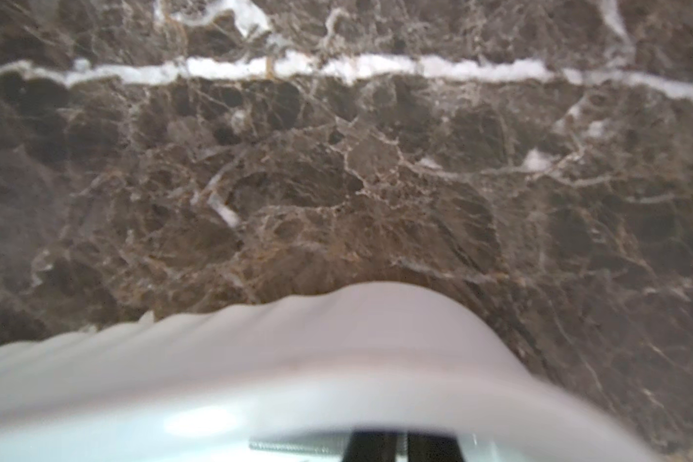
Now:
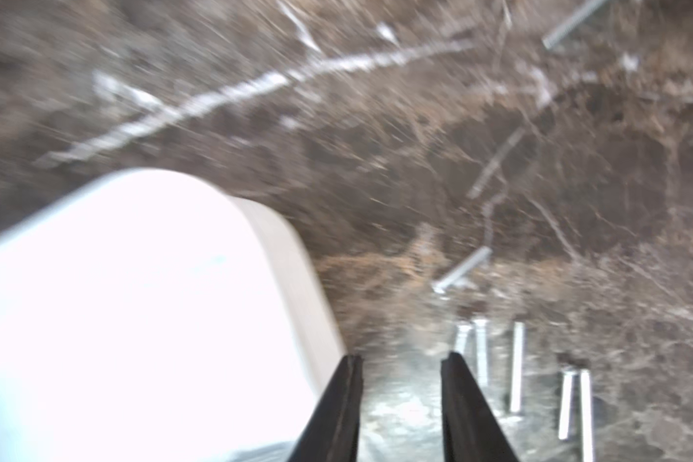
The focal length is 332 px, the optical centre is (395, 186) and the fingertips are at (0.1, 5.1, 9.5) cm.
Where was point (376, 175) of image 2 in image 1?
[676, 308]
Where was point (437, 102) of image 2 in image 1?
out of view
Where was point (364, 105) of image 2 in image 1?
[682, 175]
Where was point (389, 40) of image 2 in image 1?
out of view
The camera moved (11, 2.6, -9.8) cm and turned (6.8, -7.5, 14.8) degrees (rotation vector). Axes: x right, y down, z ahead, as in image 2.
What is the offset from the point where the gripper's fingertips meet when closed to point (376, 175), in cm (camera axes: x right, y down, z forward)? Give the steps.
Same point in image 1: (676, 308)
Lens distortion: small
With the camera's turn undone = (676, 308) rotated by (-6.8, 7.5, -14.8) degrees = (809, 277)
Disparity in x = 809 − 376 = 433 px
Pixels from centre = 809 − 395 = 414 px
Depth = (focal length × move right − pixels from centre × move ahead) / disparity = (332 × 11 − 414 × (-9.8)) / 433 = (3652 − (-4057.2)) / 433 = 7709.2 / 433 = 17.8 cm
Right of the camera = (x − centre x) × depth / focal length = (376 − 395) × 17.8 / 332 = -1.0 cm
Down from the camera = (y − centre y) × depth / focal length = (175 − 186) × 17.8 / 332 = -0.6 cm
Offset = (right, down, depth) − fingertips = (-1.0, -0.6, 17.8) − (0.1, 5.1, 9.5) = (-1.1, -5.7, 8.3) cm
Between the fingers? no
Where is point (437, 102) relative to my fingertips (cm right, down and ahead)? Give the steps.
Same point in image 1: out of view, so can't triangulate
Depth by eye ≈ 17.7 cm
Right of the camera ≈ 2.3 cm
Down from the camera ≈ -4.2 cm
Offset = (right, down, depth) − fingertips = (2.3, -4.2, 17.7) − (0.1, 5.1, 9.5) = (2.2, -9.3, 8.2) cm
Between the fingers? no
